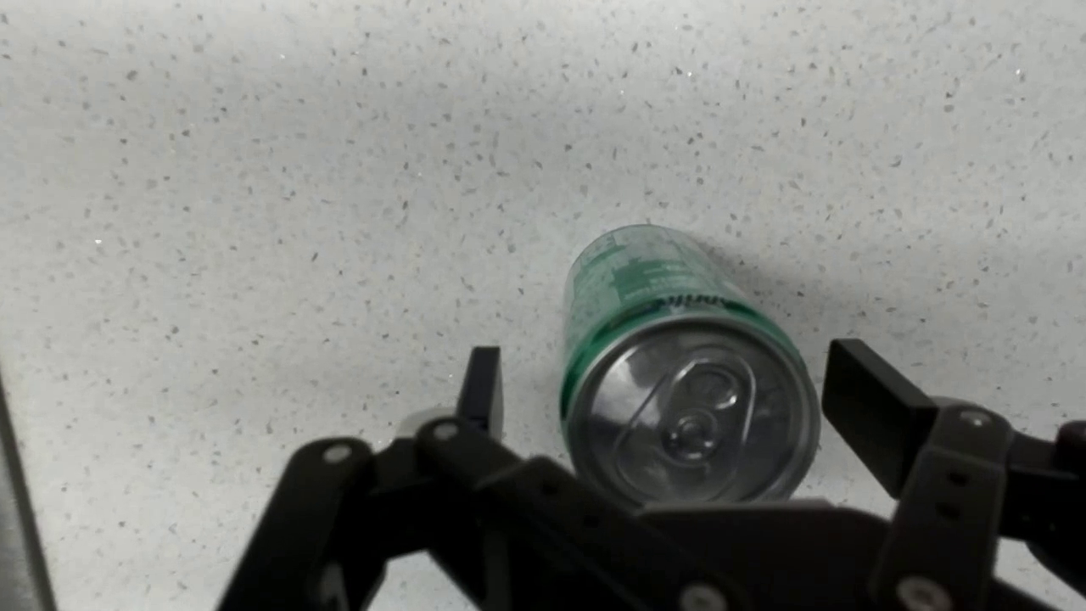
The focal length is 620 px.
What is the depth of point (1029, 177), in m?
0.214
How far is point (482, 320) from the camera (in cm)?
23.1
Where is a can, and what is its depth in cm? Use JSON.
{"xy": [688, 389], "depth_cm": 14.1}
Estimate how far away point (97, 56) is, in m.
0.207
